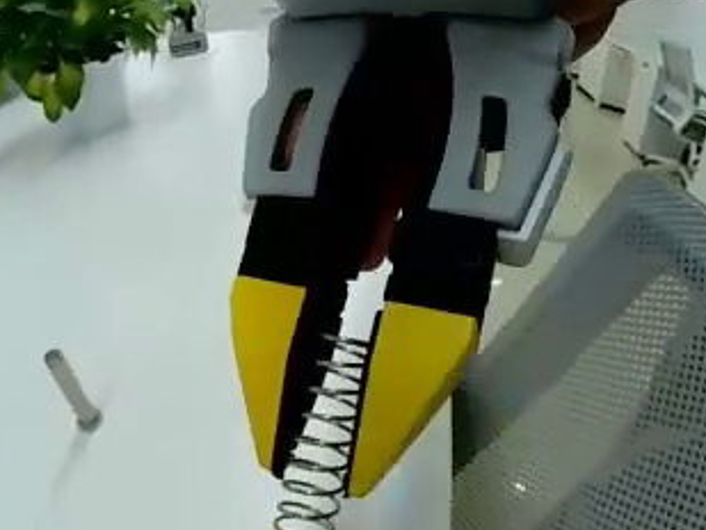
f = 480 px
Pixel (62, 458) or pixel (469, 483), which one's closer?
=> Pixel (62, 458)
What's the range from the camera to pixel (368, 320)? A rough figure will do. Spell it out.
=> Thirty-three centimetres
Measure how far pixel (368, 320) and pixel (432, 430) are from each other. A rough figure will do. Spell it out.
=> Ten centimetres
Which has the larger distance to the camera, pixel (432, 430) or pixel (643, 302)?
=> Pixel (432, 430)
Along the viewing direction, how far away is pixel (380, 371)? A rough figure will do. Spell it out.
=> Ten centimetres
